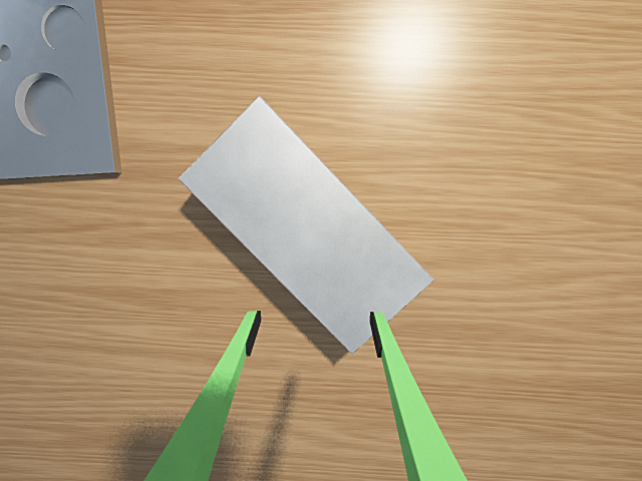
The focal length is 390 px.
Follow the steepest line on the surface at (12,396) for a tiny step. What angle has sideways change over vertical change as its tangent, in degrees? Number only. 90
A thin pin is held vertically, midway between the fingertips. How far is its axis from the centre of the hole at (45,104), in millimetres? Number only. 237
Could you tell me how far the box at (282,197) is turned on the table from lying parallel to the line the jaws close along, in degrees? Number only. 46
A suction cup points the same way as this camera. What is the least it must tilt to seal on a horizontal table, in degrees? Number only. 7
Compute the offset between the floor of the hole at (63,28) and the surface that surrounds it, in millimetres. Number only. 3
